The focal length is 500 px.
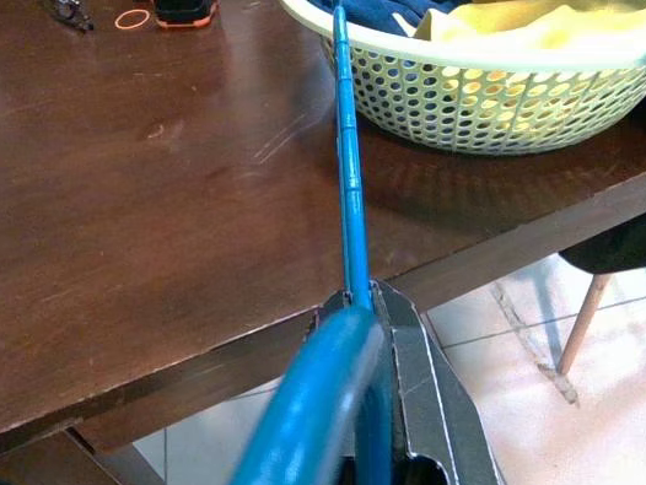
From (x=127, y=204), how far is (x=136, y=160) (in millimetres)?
43

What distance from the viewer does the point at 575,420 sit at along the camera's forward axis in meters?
0.83

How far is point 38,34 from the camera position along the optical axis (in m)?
0.47

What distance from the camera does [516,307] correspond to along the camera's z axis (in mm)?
958

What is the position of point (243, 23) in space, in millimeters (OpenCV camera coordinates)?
(-75, -207, 461)

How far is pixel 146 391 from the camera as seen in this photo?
0.725 ft

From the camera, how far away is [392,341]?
8.1 cm

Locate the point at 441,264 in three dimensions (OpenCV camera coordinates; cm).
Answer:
(6.2, 1.1, 25.9)

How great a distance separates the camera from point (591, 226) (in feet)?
1.00

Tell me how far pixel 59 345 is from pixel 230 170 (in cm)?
13.7

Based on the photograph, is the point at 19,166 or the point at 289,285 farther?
the point at 19,166

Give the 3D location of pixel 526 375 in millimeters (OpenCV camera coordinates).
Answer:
(356, 232, 877)

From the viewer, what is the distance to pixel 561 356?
868 millimetres

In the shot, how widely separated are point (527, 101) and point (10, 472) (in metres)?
0.29

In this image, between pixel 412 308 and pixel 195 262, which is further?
pixel 195 262

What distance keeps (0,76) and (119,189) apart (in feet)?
0.71

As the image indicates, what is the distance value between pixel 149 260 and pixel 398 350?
206 millimetres

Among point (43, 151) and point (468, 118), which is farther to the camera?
point (43, 151)

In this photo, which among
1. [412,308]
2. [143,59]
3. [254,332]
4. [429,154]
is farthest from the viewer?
[143,59]

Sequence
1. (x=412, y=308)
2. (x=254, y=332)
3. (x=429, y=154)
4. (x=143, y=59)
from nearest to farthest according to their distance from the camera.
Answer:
(x=412, y=308) → (x=254, y=332) → (x=429, y=154) → (x=143, y=59)

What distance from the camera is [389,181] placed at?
296mm

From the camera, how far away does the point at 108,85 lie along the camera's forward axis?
391 millimetres

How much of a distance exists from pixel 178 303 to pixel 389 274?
0.10 m
